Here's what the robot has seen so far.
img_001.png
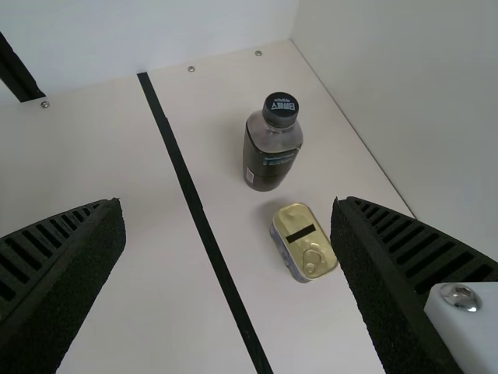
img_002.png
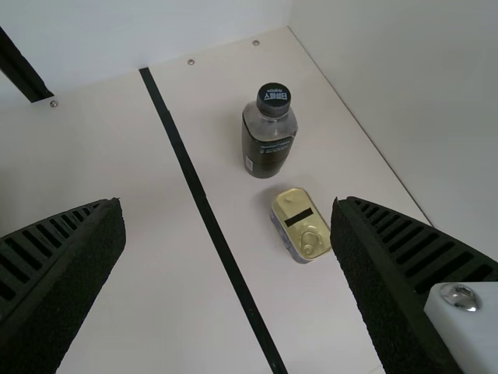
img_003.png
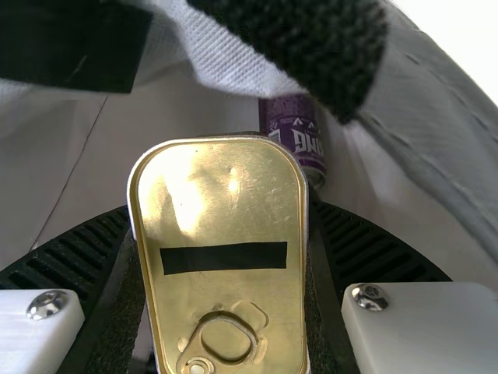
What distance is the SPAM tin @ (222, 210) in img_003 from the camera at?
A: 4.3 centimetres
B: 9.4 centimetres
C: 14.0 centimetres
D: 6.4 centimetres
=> B
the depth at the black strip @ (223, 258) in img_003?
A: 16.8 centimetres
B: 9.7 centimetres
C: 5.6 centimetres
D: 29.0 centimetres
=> B
